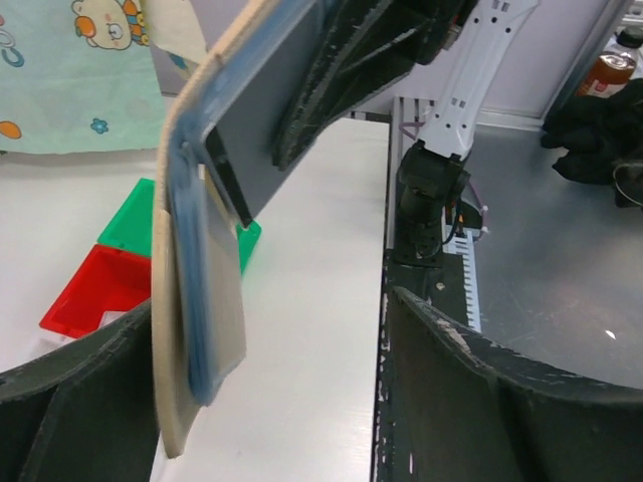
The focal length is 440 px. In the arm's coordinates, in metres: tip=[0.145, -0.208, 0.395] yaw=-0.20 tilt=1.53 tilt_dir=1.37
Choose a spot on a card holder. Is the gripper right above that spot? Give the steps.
Card holder: pixel (175, 331)
Going straight down, the gripper lands at: (290, 481)
Gap right in the image ~ -0.026 m
Gap up in the image ~ -0.029 m, after correcting for the viewing angle (in raw pixels, the point is above the landing spot)
Image right, in the arm's axes = (cos(yaw), sin(yaw)) = (cos(-0.20), sin(-0.20)) = (0.980, -0.199)
Image up, in the arm's axes = (-sin(yaw), cos(yaw)) = (0.199, 0.980)
Move = gap right * image right + gap up * image up = -0.026 * (0.980, -0.199) + (-0.029) * (0.199, 0.980) = (-0.031, -0.023) m
Target = tip + move = (0.145, -0.208) + (-0.031, -0.023) = (0.114, -0.231) m
Length of the move = sqrt((-0.031)**2 + (-0.023)**2) = 0.039 m
Lined up (within 0.02 m)? 0.039 >= 0.02, so no
